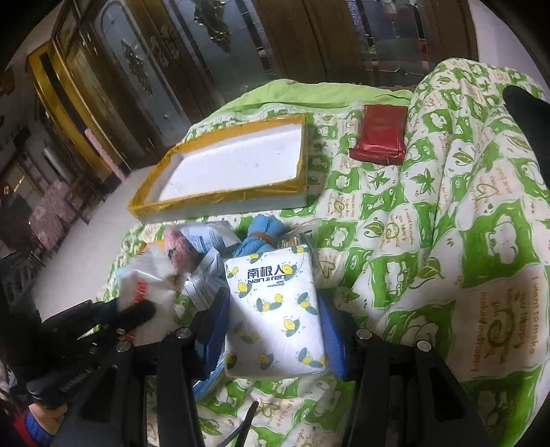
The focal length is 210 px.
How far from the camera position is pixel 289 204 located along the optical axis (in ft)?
0.779

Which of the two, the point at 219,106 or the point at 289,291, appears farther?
the point at 219,106

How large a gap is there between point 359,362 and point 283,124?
36.6 centimetres

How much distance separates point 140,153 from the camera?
6.278 ft

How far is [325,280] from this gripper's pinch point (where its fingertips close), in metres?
0.072

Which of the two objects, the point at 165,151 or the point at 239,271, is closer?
the point at 239,271

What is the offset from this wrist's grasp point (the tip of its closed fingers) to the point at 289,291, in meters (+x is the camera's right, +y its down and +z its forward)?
(0.008, -0.008, -0.021)

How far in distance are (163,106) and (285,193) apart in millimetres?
1679

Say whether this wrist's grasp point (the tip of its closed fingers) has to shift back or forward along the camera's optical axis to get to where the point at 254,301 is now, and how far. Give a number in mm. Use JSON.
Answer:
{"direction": "back", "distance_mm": 19}

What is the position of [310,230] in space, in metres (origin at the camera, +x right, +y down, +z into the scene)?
(0.037, -0.006, 0.196)

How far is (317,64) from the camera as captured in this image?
73.8cm

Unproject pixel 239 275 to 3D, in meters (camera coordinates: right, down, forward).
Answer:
(-0.018, 0.022, 0.120)

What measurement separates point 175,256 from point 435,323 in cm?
23.1

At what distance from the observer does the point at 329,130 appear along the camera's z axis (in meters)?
0.310

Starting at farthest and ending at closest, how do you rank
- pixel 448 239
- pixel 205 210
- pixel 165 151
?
1. pixel 165 151
2. pixel 205 210
3. pixel 448 239

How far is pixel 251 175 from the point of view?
0.304m

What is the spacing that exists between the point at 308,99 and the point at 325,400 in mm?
476

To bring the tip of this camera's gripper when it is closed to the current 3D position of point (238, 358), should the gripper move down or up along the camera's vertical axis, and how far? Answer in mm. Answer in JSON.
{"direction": "down", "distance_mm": 27}

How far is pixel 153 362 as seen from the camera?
2.40 inches

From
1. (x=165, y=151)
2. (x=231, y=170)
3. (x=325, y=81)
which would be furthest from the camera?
(x=165, y=151)

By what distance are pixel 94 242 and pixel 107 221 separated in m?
0.261

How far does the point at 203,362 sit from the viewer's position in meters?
0.068

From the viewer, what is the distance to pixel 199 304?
6.41 inches

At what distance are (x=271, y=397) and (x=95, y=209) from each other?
2.995 metres

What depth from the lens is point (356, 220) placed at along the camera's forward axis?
20.9cm

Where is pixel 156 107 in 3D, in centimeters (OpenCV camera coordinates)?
(-93.3, -105.9, 129.7)
